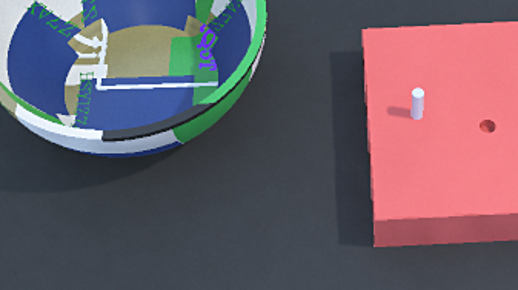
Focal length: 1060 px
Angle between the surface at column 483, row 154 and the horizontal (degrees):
0 degrees
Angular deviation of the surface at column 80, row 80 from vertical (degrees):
90 degrees
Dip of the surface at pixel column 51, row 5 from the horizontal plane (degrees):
62 degrees
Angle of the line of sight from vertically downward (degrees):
35 degrees
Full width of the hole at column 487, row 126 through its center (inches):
0.2 inches
